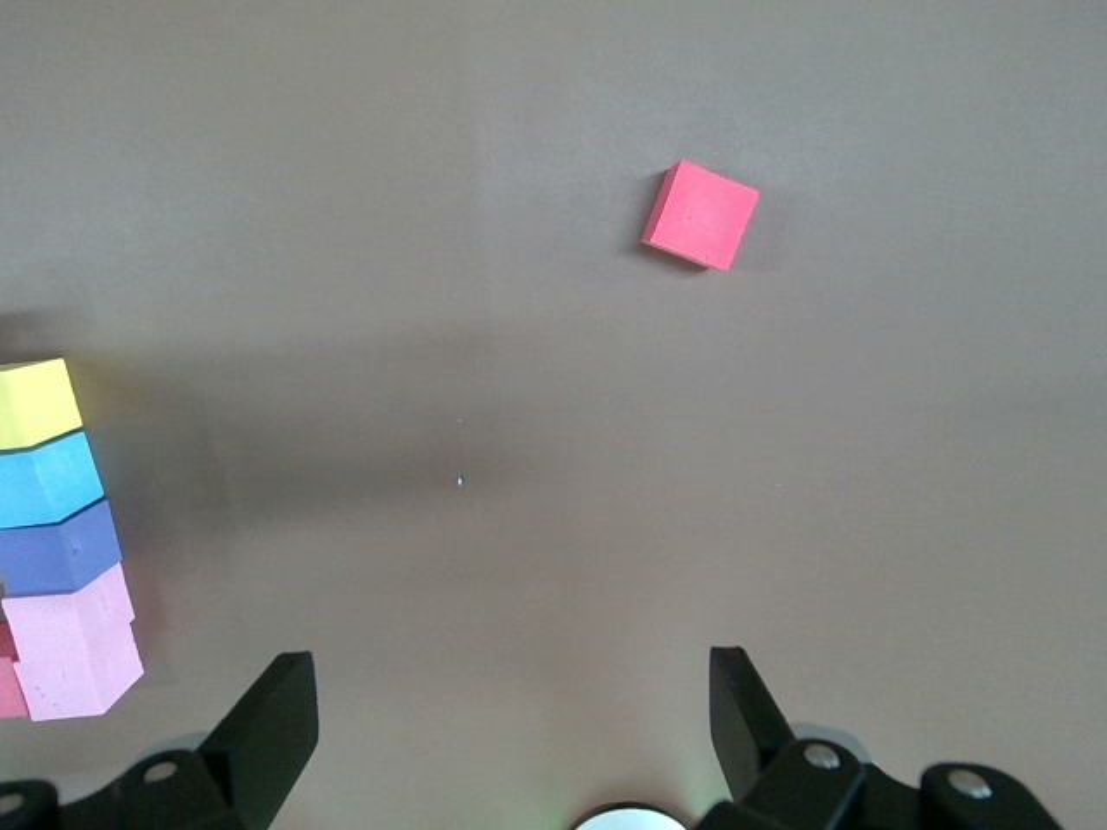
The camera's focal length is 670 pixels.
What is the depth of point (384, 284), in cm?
54.2
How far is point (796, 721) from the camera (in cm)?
64.5
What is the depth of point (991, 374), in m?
0.56
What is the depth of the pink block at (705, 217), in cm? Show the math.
Real size: about 6.5 cm
Opposite edges: (658, 199), (743, 233)
Size in pixels = sqrt((743 - 658)^2 + (233 - 199)^2) = 92 px
Distance from the camera = focal length * real size / size in pixels = 670 * 6.5 / 92 = 47.3 cm
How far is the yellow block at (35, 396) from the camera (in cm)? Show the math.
Real size: about 6.2 cm
Opposite edges: (31, 364), (42, 441)
Size in pixels = sqrt((42 - 31)^2 + (441 - 364)^2) = 78 px
Distance from the camera = focal length * real size / size in pixels = 670 * 6.2 / 78 = 53.3 cm
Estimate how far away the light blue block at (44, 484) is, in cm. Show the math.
Real size: about 5.9 cm
Opposite edges: (34, 449), (55, 520)
Size in pixels = sqrt((55 - 34)^2 + (520 - 449)^2) = 74 px
Distance from the camera = focal length * real size / size in pixels = 670 * 5.9 / 74 = 53.4 cm
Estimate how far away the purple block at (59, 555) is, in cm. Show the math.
Real size: about 6.0 cm
Opposite edges: (50, 524), (70, 592)
Size in pixels = sqrt((70 - 50)^2 + (592 - 524)^2) = 71 px
Distance from the camera = focal length * real size / size in pixels = 670 * 6.0 / 71 = 56.6 cm
